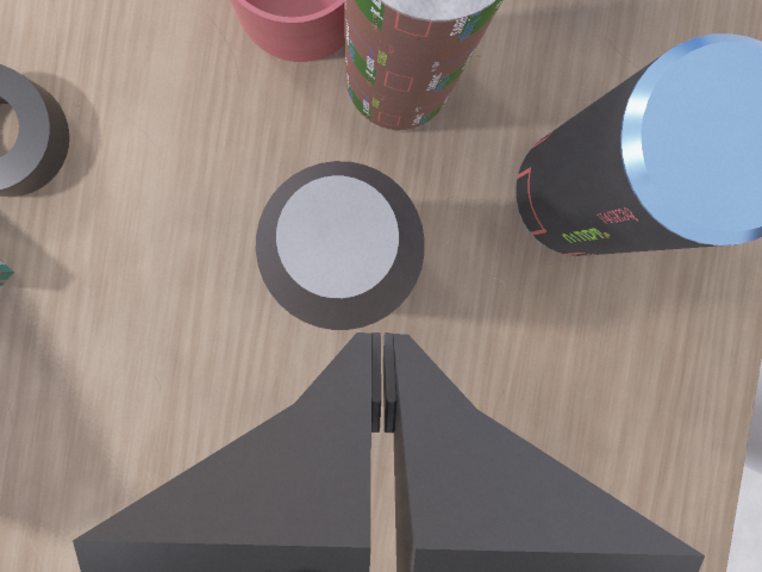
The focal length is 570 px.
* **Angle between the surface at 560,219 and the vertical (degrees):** 0
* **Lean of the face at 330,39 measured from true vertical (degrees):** 1
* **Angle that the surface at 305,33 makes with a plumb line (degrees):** 0
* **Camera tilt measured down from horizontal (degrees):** 87
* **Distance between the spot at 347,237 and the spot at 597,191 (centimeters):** 10.6
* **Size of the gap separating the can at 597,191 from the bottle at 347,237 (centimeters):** 6.4
